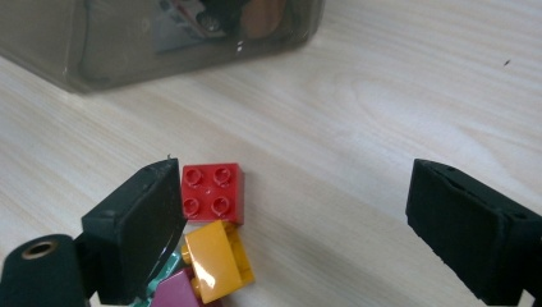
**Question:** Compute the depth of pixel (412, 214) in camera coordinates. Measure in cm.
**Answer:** ~9.2 cm.

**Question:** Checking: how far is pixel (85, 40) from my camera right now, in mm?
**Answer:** ~223 mm.

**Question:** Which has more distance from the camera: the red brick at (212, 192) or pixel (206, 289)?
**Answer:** The red brick at (212, 192).

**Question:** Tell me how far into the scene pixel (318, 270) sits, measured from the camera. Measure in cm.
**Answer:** ~14.8 cm.

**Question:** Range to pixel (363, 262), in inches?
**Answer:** ~5.8 in.

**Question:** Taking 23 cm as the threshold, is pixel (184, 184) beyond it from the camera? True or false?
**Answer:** False.

